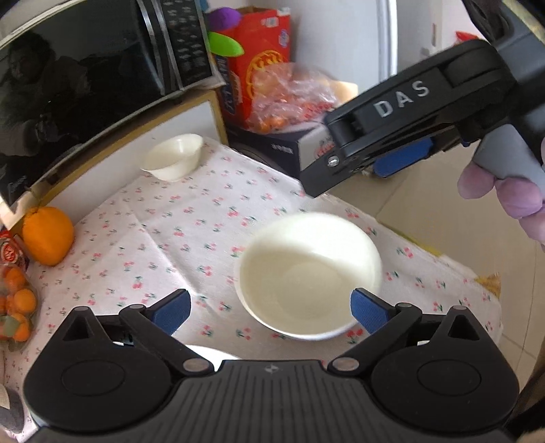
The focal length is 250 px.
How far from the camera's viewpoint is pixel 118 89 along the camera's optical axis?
0.305 metres

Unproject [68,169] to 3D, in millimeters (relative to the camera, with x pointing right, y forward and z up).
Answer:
(-380, 354, 118)

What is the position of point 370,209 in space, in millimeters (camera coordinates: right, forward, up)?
(306, 730, 69)

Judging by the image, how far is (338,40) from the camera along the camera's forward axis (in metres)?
0.549

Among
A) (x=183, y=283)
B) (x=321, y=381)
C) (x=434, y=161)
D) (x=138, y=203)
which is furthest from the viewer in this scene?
(x=434, y=161)

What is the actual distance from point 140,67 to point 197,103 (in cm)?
17.0

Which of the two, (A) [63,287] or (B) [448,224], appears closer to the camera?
(A) [63,287]

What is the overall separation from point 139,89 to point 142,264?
0.287m

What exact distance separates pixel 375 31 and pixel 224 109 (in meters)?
0.508

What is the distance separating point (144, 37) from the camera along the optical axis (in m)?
0.282

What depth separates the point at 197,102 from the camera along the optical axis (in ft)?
1.531

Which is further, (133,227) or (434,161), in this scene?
(434,161)

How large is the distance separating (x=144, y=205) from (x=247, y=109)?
1.430ft

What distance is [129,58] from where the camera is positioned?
0.288m

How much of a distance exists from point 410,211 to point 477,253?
26.3 cm

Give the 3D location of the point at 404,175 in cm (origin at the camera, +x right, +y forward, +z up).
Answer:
(49.6, 82.5, 20.8)

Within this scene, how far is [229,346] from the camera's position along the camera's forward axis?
20.9cm

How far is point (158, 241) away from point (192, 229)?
4.9cm

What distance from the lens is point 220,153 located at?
42.8cm

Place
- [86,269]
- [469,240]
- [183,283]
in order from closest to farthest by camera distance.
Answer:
1. [183,283]
2. [86,269]
3. [469,240]

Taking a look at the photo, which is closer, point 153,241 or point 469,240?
point 153,241

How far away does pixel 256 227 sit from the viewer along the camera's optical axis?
0.994ft

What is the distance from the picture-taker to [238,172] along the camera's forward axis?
15.03 inches
